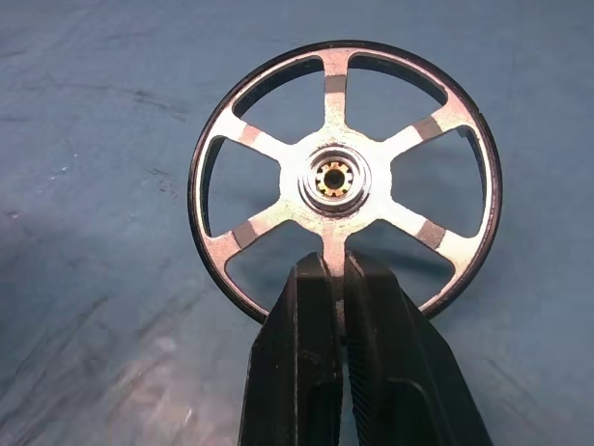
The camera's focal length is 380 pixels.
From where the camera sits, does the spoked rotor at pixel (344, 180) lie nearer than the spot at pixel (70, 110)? Yes
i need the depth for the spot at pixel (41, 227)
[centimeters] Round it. 17 centimeters
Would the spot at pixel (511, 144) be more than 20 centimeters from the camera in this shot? No
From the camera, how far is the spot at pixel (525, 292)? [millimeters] 125 millimeters
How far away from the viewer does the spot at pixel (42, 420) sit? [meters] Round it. 0.13 meters
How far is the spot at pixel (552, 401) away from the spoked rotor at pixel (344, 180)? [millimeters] 86 millimeters
